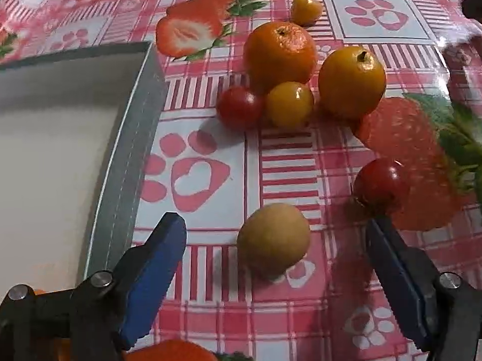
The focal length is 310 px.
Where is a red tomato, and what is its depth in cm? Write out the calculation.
Position in the image: (238, 107)
Opposite edges: (218, 98), (260, 119)
Size in the image = sqrt((260 - 218)^2 + (119 - 98)^2) = 47 px
Actual size: about 2.3 cm
Depth = focal length * actual size / size in the image = 310 * 2.3 / 47 = 15.2 cm
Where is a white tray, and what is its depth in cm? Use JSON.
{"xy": [23, 184], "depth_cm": 13.8}
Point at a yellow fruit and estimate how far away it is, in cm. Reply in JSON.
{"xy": [275, 238], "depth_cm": 10.1}
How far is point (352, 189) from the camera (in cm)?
13.5
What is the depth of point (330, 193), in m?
0.13
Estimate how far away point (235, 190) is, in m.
0.14
